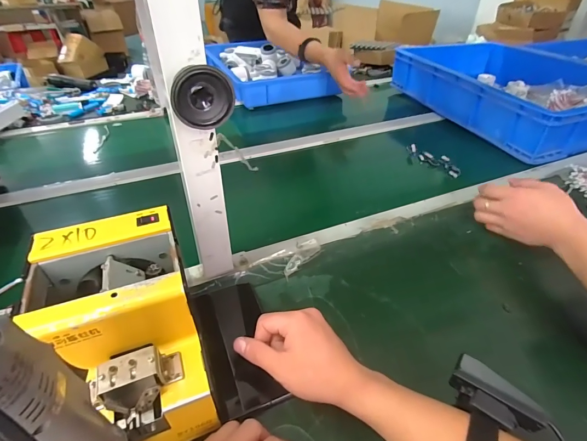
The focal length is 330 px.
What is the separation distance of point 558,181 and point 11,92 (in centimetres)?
151.7

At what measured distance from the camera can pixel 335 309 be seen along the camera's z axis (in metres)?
0.433

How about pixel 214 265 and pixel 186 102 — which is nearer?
pixel 186 102

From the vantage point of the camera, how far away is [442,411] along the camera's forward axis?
28.4cm

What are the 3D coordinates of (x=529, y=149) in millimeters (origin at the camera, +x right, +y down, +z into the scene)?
(514, -154, 726)

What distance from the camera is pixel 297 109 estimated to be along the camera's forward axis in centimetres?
109.0

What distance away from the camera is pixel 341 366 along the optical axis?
31.1 centimetres

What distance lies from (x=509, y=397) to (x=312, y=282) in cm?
25.2

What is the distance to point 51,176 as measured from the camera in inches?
39.52

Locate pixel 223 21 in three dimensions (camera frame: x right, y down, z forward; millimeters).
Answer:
(-302, -853, 1433)

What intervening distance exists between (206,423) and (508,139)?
0.817 metres

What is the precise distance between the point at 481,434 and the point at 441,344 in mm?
134

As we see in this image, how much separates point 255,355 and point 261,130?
0.861 meters

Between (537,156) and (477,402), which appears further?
(537,156)

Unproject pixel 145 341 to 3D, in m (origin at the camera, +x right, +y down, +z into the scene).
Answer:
(-0.129, 0.105, 0.291)

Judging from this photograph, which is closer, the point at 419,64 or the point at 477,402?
the point at 477,402

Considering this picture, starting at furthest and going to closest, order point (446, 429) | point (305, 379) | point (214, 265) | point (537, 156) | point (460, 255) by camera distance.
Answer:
point (537, 156) > point (460, 255) > point (214, 265) > point (305, 379) > point (446, 429)

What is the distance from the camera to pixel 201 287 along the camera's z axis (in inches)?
17.60

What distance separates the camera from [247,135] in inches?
41.74

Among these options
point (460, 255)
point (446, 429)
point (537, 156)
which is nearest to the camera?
point (446, 429)

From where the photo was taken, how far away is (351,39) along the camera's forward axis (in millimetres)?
2261

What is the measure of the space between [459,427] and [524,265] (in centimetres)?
32.2

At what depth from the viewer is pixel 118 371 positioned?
26.1cm
